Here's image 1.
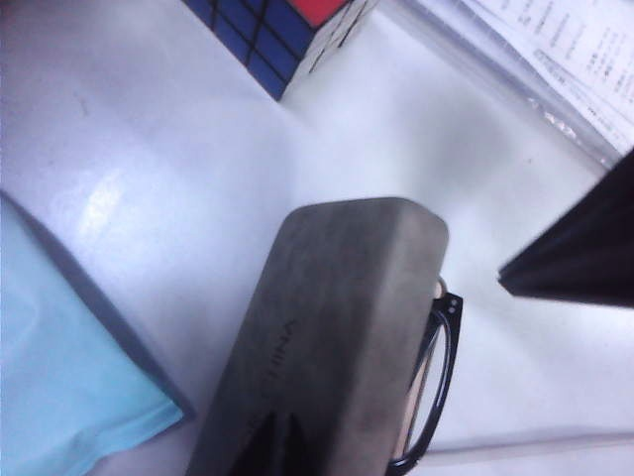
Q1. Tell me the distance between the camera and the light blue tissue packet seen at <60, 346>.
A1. around 13.0 centimetres

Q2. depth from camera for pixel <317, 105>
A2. around 19.6 centimetres

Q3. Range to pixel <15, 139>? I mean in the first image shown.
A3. around 16.1 centimetres

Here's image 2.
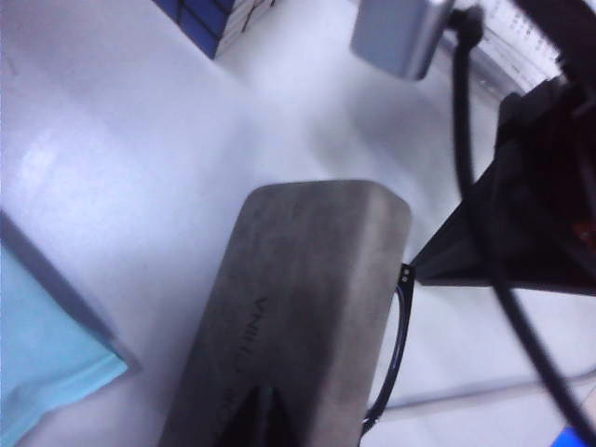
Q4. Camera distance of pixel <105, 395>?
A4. around 16.2 centimetres

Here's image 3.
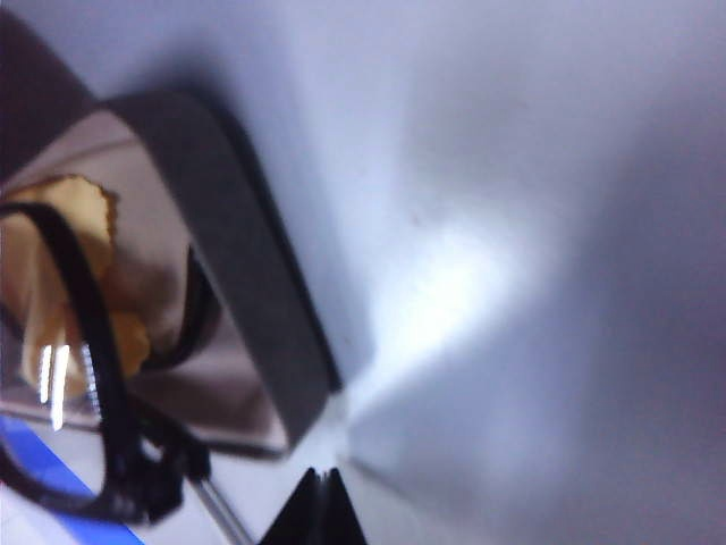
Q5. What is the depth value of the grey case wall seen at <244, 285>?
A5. around 8.1 centimetres

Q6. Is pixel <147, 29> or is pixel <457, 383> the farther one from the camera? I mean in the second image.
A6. pixel <457, 383>

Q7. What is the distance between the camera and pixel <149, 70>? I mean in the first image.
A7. around 17.7 centimetres

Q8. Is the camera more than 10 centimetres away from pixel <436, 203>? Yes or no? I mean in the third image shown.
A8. no

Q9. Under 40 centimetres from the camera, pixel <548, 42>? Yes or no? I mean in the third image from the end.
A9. yes

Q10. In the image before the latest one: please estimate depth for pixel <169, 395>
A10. around 17.0 centimetres

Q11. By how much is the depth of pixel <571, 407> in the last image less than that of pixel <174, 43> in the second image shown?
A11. 10.1 centimetres

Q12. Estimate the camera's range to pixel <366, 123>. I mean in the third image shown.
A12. around 7.5 centimetres

